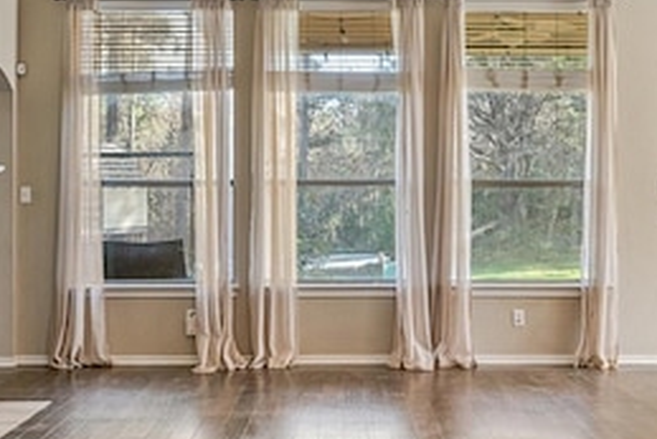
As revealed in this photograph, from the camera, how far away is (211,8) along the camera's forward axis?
7.13 metres

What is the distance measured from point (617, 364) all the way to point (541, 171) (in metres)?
1.45

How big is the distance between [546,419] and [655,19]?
3.24 meters

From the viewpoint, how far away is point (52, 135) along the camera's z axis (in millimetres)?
7279

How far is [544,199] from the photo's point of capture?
7.28 meters

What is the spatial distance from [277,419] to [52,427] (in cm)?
115

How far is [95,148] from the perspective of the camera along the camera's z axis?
718 cm

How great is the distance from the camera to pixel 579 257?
23.7 ft

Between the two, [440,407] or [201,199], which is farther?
[201,199]

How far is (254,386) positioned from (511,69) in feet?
9.33

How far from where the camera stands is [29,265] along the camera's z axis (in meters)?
7.30

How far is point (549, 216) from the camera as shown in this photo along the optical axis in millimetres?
7273

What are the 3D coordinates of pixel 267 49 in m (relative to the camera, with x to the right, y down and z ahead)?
(-0.42, -1.18, 7.09)

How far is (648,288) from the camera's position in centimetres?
720

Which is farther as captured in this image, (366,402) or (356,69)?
(356,69)

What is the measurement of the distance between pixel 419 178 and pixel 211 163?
143 centimetres

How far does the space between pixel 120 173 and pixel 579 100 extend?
3.31 meters

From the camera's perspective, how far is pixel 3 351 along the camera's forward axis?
724 centimetres

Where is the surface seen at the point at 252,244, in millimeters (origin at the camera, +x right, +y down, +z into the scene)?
(-522, 174, 7070)

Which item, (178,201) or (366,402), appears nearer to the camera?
(366,402)

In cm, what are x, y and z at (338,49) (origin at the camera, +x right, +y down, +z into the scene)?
(7, -120, 720)
